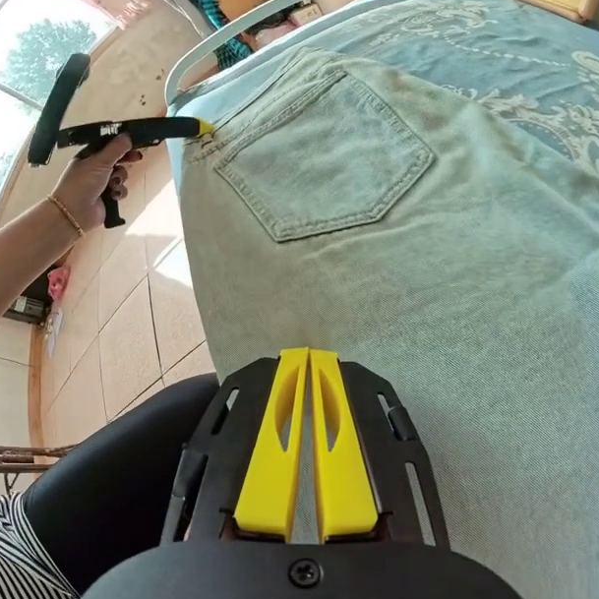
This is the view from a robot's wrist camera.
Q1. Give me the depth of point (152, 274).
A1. 1.514 m

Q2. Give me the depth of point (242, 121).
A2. 0.344 m

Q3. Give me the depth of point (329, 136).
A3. 0.281 m

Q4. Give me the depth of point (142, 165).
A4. 2.329 m

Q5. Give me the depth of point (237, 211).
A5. 0.290 m

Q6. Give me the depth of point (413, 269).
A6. 0.195 m

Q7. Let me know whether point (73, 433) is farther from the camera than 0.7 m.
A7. Yes

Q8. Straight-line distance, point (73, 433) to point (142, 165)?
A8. 2.444 m

